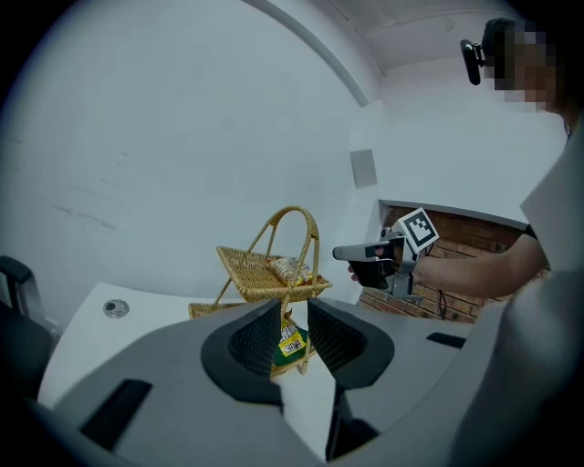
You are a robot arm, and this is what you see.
Q: Say which is nearer to the lens: the point at (283, 220) or the point at (262, 162).
A: point at (262, 162)
Q: Say which is nearer to the lens: the point at (258, 155) or the point at (313, 242).
A: point at (258, 155)
Q: Say which is nearer to the lens: the point at (421, 225) or the point at (331, 212).
A: point at (421, 225)
